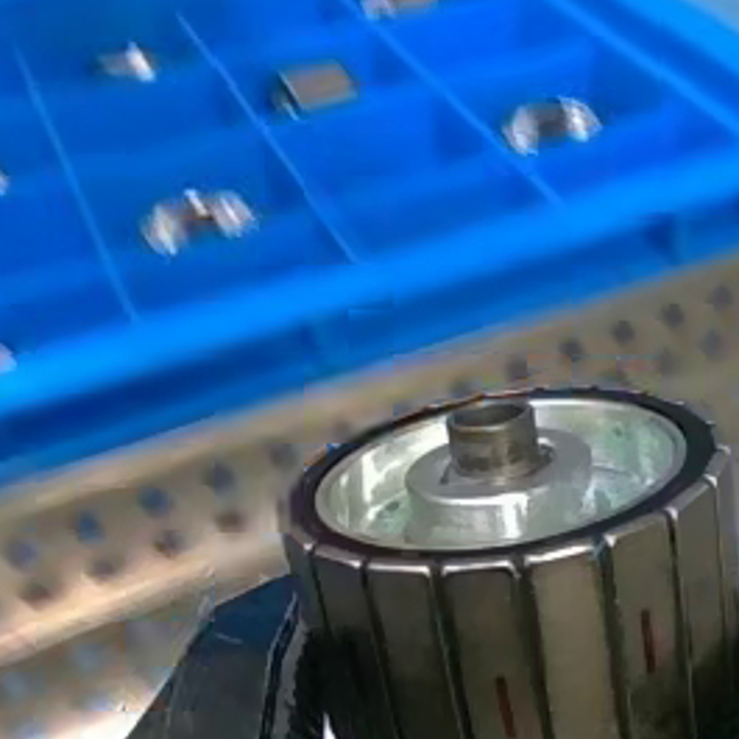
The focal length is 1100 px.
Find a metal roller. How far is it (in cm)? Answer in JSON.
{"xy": [514, 564], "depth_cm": 7.5}
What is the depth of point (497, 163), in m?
0.303
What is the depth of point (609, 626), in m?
0.077
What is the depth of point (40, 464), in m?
0.221
